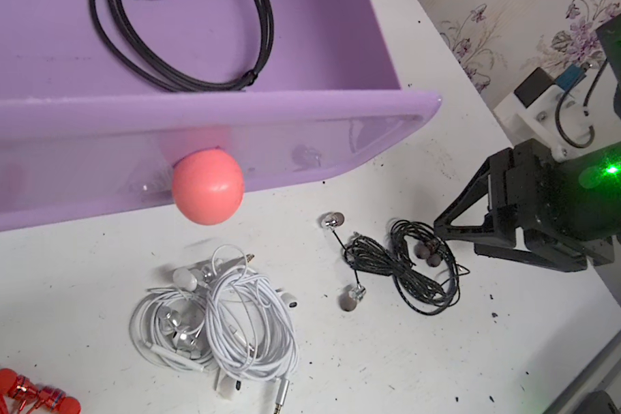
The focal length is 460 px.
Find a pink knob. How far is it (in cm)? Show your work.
Location: (208, 174)
Edges: (173, 196), (243, 178)
Size in pixels = sqrt((243 - 173)^2 + (196 - 178)^2) = 72 px
True size ≈ 2.3 cm
Depth = focal length * true size / size in pixels = 460 * 2.3 / 72 = 14.7 cm
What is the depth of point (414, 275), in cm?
41.0
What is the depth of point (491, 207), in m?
0.359
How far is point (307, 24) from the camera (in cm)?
22.4
